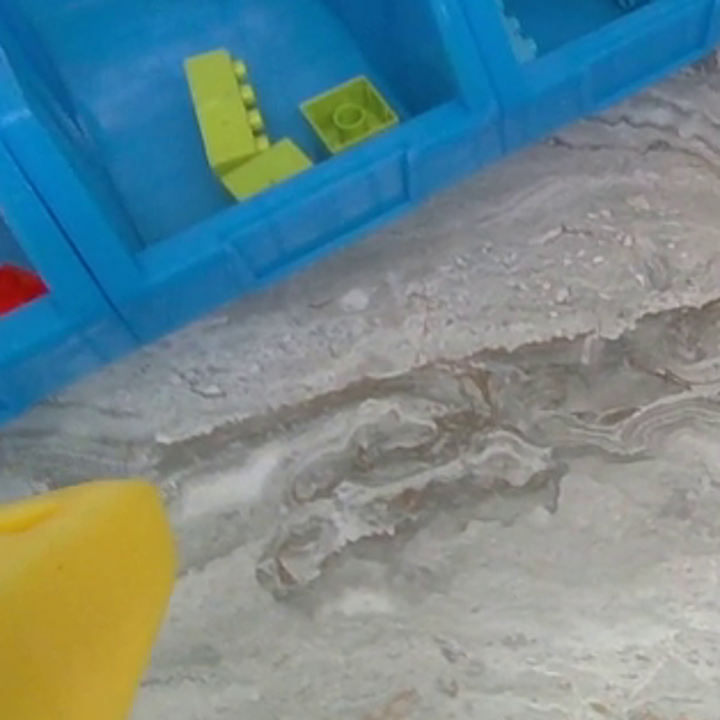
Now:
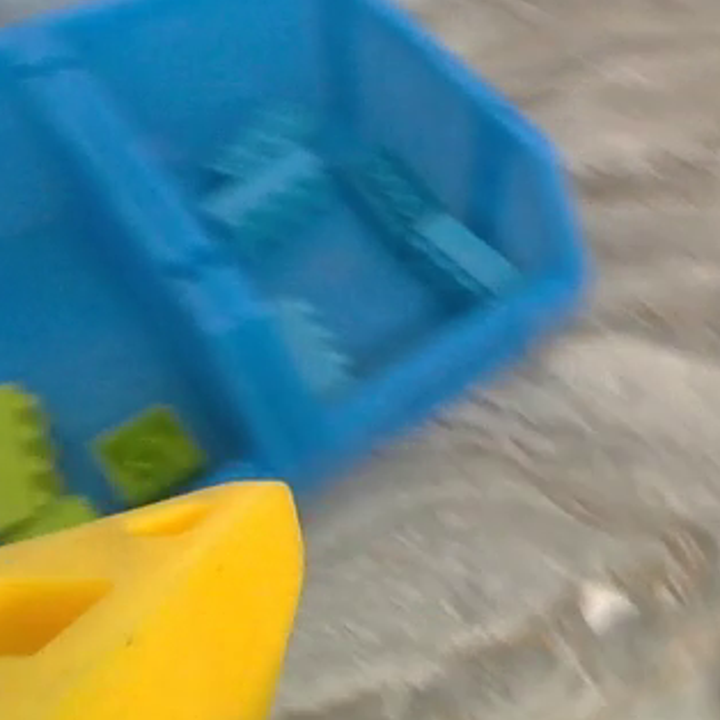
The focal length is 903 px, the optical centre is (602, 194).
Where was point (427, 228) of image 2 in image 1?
out of view
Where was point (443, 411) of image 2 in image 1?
[627, 108]
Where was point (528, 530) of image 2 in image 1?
[718, 216]
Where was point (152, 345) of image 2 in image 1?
[349, 41]
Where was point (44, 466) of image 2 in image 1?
[260, 122]
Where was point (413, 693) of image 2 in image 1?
[606, 343]
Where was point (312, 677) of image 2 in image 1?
[508, 321]
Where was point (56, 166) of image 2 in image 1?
out of view
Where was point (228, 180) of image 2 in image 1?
out of view
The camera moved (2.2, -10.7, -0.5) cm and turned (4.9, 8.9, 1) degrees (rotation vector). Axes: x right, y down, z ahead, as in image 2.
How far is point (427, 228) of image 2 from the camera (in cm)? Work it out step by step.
Match in image 1: out of view, so can't triangulate
Depth ~ 46.1 cm
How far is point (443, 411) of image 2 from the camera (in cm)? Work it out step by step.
Match in image 1: (627, 108)
Lens distortion: small
Corrected for the turn = (627, 108) rotated by (-4.9, -8.9, -1) degrees = (485, 186)
Disparity in y = 186 - 411 = -225 px
Pixels from centre = 186 - 194 = -8 px
Depth = (focal length * move down - pixels from centre * move ahead) / disparity = (903 * (-10.7) - (-8) * (-0.5)) / (-225) = (-9662.1 - 4) / (-225) = -9666.1 / (-225) = 43.0 cm
